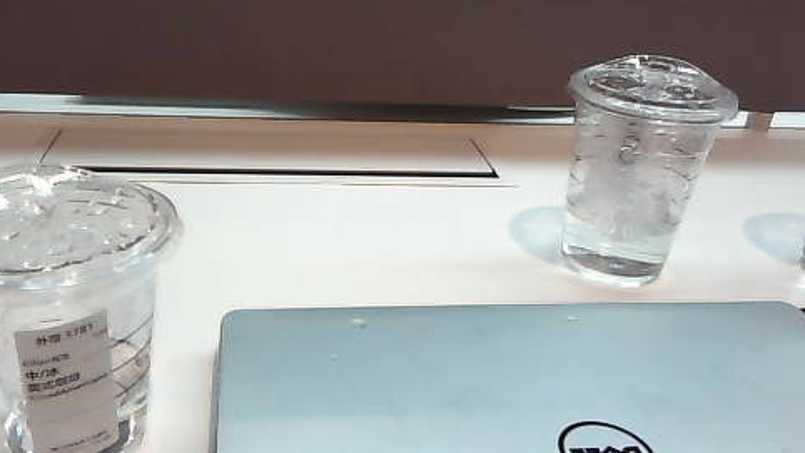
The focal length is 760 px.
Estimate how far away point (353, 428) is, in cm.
32.7
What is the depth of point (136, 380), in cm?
31.9
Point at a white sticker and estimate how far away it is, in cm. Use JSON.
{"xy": [65, 363], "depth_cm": 28.4}
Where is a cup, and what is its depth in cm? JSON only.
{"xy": [47, 251], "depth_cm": 27.6}
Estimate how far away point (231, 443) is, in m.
0.316
